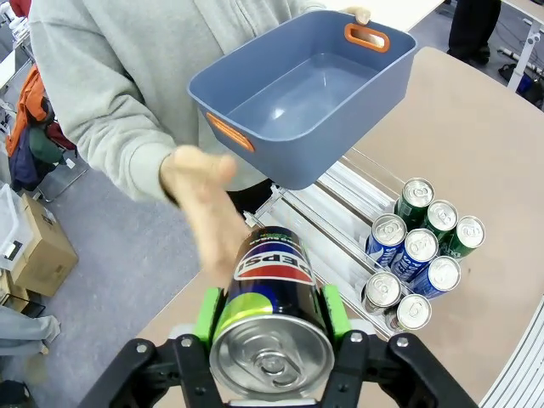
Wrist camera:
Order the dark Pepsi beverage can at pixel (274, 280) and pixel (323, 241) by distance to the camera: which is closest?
The dark Pepsi beverage can at pixel (274, 280).
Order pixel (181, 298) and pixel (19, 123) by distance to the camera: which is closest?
Pixel (181, 298).
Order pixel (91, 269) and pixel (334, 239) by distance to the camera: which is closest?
Pixel (334, 239).
